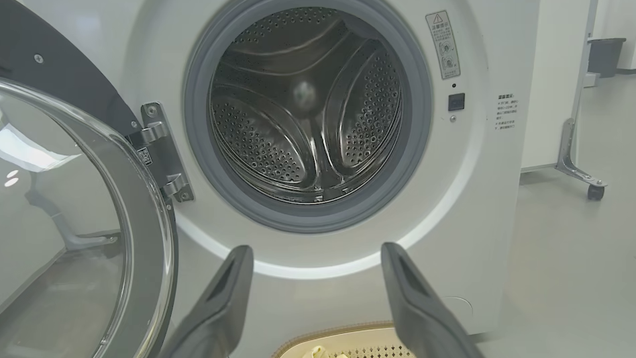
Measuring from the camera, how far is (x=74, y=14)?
0.38m

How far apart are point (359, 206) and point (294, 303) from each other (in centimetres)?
20.0

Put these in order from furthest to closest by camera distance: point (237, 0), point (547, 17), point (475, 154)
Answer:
1. point (547, 17)
2. point (475, 154)
3. point (237, 0)

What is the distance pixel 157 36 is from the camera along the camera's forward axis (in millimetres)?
401

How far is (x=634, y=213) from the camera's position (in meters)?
0.95

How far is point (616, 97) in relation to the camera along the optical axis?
2.15 metres

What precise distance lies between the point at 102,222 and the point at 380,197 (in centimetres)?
36.6

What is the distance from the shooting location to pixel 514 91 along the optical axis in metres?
0.45

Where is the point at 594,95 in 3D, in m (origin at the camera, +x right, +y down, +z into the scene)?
(1.887, -0.572, 2.303)

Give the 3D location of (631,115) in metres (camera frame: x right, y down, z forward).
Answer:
(1.683, -0.341, 1.788)

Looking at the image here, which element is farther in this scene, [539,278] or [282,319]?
[539,278]

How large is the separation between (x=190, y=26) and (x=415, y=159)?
34.2 centimetres

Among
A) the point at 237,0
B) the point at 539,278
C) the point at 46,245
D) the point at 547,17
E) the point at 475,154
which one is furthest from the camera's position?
the point at 547,17

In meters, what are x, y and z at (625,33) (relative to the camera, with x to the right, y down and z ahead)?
(2.422, -1.145, 2.668)

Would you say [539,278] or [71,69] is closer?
[71,69]

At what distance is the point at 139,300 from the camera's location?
308 millimetres

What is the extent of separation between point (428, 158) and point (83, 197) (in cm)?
43.6

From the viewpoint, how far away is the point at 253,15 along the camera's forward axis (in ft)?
1.31

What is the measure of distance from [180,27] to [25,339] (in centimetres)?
35.5

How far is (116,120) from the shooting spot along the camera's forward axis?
0.38 m

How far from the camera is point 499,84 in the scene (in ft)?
1.47

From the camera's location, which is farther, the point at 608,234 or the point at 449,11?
the point at 608,234

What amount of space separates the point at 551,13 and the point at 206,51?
104.5 cm
